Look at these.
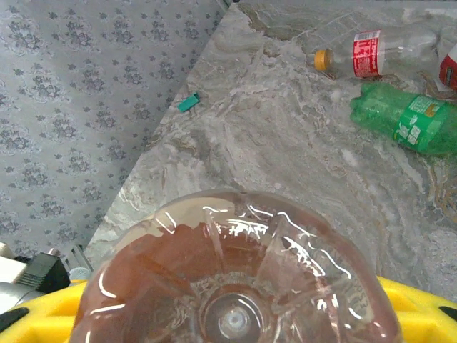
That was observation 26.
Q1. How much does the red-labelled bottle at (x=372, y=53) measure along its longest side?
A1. 19.4cm

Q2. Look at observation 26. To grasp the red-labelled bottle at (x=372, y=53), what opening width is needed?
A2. 6.0cm

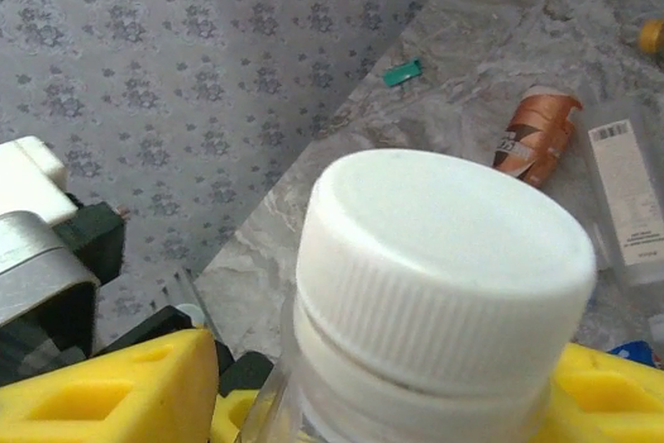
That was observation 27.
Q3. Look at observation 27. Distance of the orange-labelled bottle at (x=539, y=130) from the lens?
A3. 46.9cm

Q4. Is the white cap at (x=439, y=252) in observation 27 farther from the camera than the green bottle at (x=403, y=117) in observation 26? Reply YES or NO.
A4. NO

